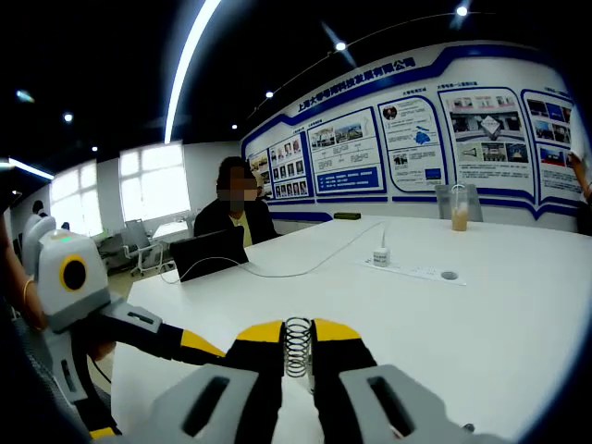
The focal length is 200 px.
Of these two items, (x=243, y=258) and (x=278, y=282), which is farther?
(x=243, y=258)

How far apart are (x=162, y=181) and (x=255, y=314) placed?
4.614 m

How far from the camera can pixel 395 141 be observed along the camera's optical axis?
1.835 meters

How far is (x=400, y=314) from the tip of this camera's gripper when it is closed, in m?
0.212

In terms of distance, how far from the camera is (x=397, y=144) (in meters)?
1.830

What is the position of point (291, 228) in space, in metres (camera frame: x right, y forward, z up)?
(-0.151, 3.828, 0.014)

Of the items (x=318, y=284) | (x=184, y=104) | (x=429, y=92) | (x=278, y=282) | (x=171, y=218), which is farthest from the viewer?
(x=171, y=218)

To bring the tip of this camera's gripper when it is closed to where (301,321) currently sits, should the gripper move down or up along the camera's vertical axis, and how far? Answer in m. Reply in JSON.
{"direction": "down", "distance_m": 0.086}

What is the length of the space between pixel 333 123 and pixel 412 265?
2.540 m

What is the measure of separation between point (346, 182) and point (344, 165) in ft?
0.799

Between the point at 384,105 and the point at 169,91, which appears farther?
the point at 169,91

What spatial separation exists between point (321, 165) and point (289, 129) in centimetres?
99.5

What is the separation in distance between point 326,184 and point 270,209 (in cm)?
175.8

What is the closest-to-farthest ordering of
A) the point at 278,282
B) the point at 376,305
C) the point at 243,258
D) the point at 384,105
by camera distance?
the point at 376,305, the point at 278,282, the point at 243,258, the point at 384,105

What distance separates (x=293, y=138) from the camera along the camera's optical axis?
307.9cm

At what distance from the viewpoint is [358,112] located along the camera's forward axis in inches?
81.08

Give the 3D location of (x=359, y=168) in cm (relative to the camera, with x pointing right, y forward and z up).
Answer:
(76.5, 232.5, 76.7)

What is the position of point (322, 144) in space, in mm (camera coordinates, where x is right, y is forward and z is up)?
(337, 2667, 1237)

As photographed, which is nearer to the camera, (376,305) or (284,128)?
(376,305)

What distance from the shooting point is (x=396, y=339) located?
20.5 centimetres

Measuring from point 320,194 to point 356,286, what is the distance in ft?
8.890

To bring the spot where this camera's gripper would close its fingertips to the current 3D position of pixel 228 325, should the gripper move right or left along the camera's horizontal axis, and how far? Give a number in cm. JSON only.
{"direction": "left", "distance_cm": 12.5}

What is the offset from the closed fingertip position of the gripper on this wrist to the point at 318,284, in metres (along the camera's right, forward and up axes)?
(0.037, 0.275, -0.057)

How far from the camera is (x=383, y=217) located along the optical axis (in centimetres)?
100.6

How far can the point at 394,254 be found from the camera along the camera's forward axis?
0.484 m

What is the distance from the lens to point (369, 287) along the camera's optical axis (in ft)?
1.159

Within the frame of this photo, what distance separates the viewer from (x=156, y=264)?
1716mm
